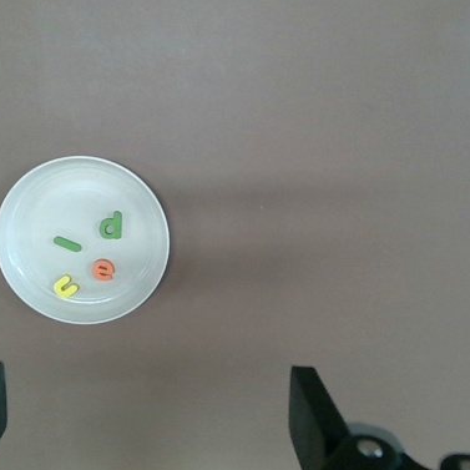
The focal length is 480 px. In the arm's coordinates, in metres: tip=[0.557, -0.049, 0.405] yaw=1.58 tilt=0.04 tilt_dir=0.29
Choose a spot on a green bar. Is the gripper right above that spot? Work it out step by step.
Green bar: pixel (60, 241)
Going straight down, the gripper lands at: (167, 196)
Offset right in the image ~ -0.126 m
Offset up in the image ~ -0.052 m
Image right, in the arm's axes = (cos(yaw), sin(yaw)) = (cos(1.58), sin(1.58)) = (-0.009, 1.000)
Image up, in the arm's axes = (-sin(yaw), cos(yaw)) = (-1.000, -0.009)
Move = offset right * image right + offset up * image up = -0.126 * (-0.009, 1.000) + (-0.052) * (-1.000, -0.009) = (0.053, -0.126) m
Target = tip + move = (0.557, -0.049) + (0.053, -0.126) = (0.610, -0.175) m
Length of the move = sqrt(0.053**2 + (-0.126)**2) = 0.137 m
Lined up (within 0.02 m)? 0.137 >= 0.02, so no
